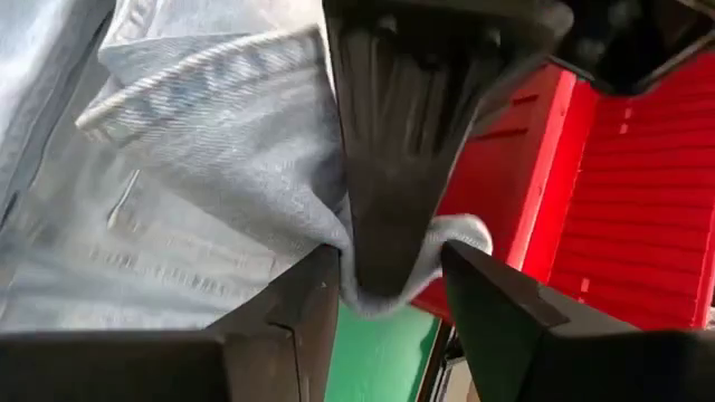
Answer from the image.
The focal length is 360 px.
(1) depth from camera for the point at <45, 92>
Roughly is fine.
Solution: 23cm
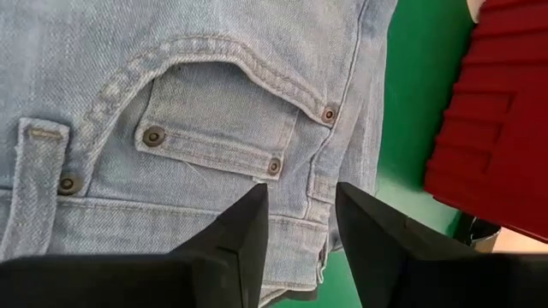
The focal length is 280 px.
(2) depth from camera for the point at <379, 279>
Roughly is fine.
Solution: 7cm
